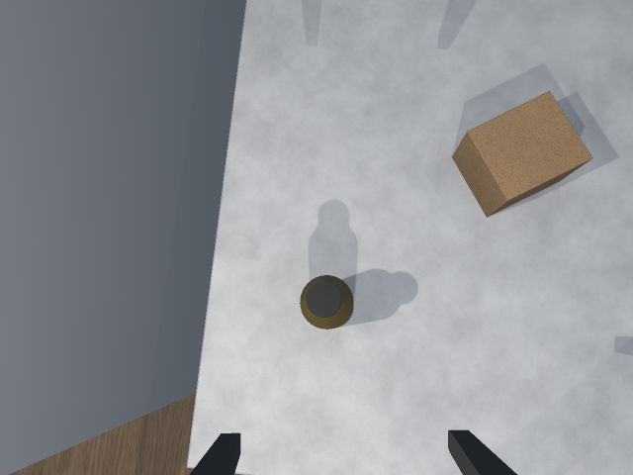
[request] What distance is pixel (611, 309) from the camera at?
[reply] Pixel (611, 309) sits about 54.3 cm away.
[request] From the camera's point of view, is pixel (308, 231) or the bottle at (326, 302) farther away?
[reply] That would be pixel (308, 231).
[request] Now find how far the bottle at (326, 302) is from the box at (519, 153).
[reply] Roughly 25.9 cm.
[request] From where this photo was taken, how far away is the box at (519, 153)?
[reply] About 49.8 cm from the camera.
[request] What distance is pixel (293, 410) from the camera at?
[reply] Looks like 55.0 cm.
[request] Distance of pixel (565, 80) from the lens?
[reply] It's 59.3 cm away.
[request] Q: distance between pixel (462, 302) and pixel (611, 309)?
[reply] Best guess: 16.3 cm.
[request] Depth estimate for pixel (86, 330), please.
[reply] The camera is 63.3 cm from pixel (86, 330).
